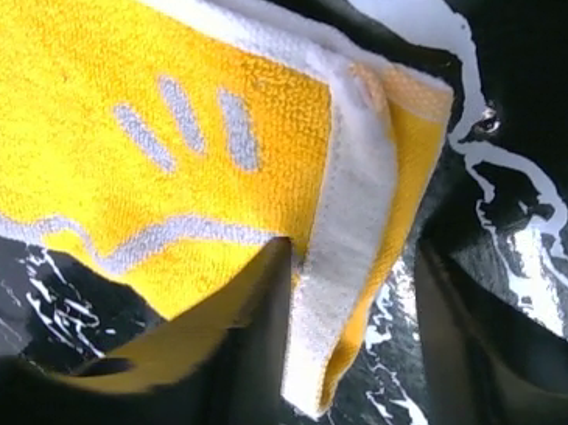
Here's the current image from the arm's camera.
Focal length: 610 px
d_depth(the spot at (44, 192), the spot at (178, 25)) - 2.7 inches.
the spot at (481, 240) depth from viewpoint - 5.4 inches.
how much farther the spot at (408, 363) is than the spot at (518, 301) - 1.6 inches.
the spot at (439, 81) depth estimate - 4.5 inches.
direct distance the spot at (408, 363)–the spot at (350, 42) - 4.2 inches.
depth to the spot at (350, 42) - 4.6 inches.
